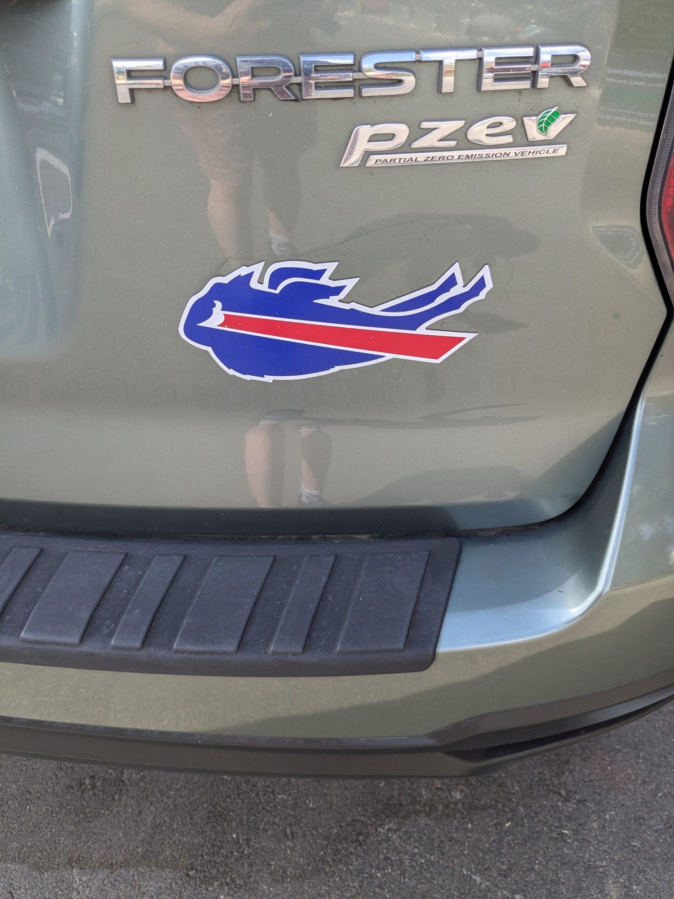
**Question:** Let me know the length of the chrome badge at pixel x=345, y=72.
**Answer:** Probably 27.8 cm.

**Question:** The buffalo bills logo magnet: how long?
**Answer:** Roughly 20.1 cm at its longest.

